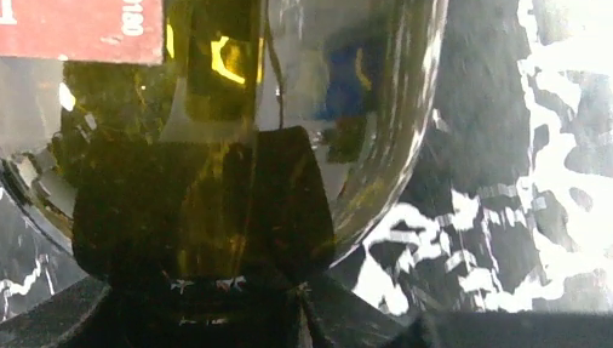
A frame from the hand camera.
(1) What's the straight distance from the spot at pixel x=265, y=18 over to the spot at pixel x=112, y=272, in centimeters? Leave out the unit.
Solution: 4.7
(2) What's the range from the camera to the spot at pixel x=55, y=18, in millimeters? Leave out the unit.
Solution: 64
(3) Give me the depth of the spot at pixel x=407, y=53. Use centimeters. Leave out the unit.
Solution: 7.7
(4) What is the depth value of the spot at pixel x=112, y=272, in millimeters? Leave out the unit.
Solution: 83
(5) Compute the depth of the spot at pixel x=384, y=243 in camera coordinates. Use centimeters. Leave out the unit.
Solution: 16.5
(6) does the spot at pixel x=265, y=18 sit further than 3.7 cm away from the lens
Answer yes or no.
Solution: Yes.
